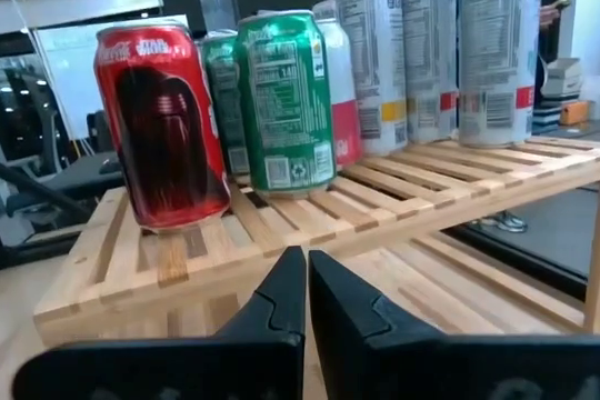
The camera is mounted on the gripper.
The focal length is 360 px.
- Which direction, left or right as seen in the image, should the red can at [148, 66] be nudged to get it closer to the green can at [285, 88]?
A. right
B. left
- A
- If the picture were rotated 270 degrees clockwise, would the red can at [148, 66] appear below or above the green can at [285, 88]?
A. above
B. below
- B
